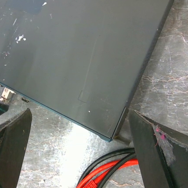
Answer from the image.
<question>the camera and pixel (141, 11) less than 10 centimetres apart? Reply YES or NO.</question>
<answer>NO</answer>
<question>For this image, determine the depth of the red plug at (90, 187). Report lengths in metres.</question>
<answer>Depth: 0.228 metres.</answer>
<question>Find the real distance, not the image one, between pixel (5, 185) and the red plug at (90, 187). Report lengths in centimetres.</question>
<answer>The distance is about 15.7 centimetres.</answer>
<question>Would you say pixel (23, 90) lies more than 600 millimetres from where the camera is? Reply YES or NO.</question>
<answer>NO</answer>
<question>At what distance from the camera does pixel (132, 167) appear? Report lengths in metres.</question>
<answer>It's about 0.233 metres away.</answer>
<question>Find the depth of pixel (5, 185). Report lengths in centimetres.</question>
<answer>Its depth is about 9.6 centimetres.</answer>
